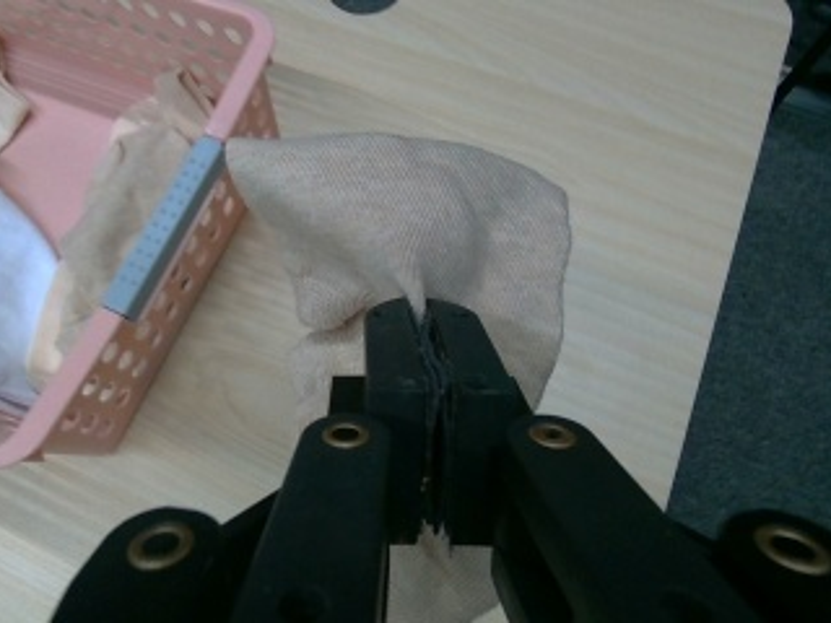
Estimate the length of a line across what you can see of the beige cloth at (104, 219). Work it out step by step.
True size ≈ 15.4 cm
Endpoints: (37, 332), (190, 76)
Apparent size = √((190 - 37)² + (332 - 76)²) = 298 px
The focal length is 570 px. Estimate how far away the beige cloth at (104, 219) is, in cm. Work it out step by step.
Distance = focal length · true size / apparent size = 570 · 15.4 / 298 = 29.5 cm
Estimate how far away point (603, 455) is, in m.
0.068
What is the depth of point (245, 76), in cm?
23.5
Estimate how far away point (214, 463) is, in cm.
26.5
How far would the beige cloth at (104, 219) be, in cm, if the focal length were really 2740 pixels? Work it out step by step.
Distance = focal length · true size / apparent size = 2740 · 15.4 / 298 = 141.6 cm
